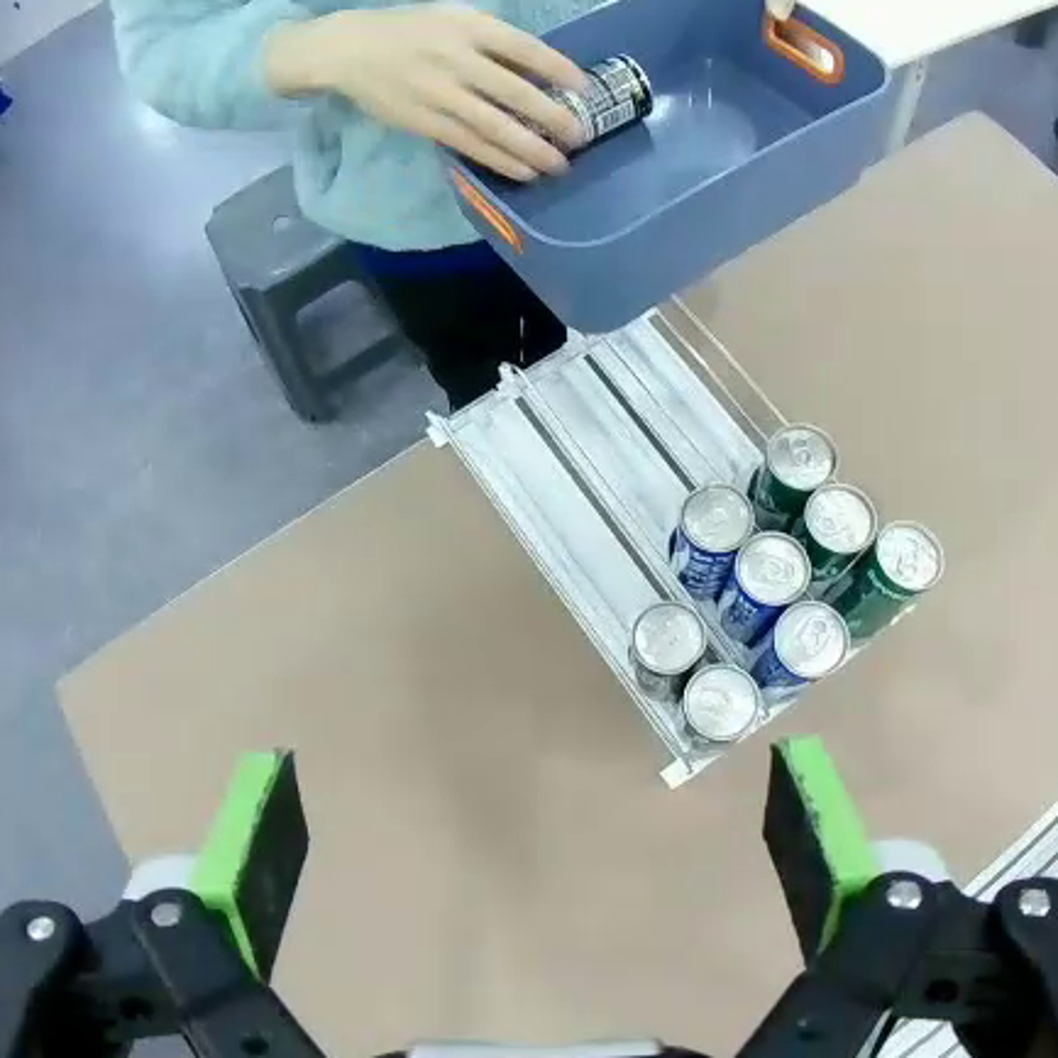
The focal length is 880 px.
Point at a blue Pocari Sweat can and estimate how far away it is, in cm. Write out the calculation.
Pixel: (714, 529)
Edges: (681, 525), (735, 553)
Apparent span = √((735 − 681)² + (553 − 525)²) = 61 px
Real span ≈ 4.2 cm
Depth = focal length × real span / apparent span = 880 × 4.2 / 61 = 60.6 cm
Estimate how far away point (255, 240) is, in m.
1.517
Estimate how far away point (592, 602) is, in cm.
72.1
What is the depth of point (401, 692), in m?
0.712
